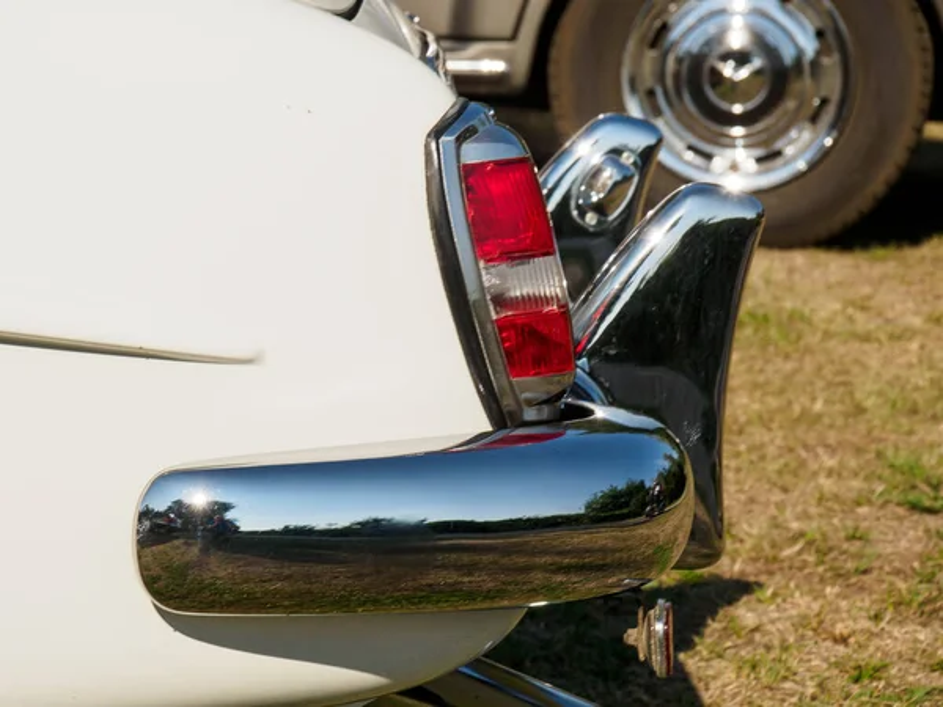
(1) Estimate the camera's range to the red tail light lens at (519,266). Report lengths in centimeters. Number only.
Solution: 171.1
